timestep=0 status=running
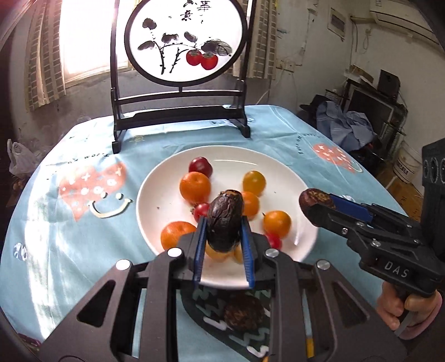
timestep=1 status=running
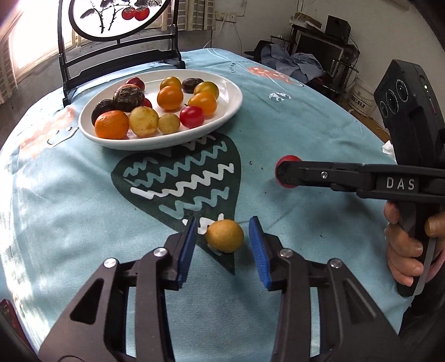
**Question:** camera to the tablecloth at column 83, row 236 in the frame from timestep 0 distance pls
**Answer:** about 17 centimetres

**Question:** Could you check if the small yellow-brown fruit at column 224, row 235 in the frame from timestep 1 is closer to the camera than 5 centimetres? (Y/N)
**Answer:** N

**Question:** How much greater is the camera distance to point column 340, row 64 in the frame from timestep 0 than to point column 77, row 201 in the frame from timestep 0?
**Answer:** about 80 centimetres

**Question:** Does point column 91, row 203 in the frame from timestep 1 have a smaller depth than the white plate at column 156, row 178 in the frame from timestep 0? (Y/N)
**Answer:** Y

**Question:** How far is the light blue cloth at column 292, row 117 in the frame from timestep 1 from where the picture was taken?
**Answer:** about 27 centimetres

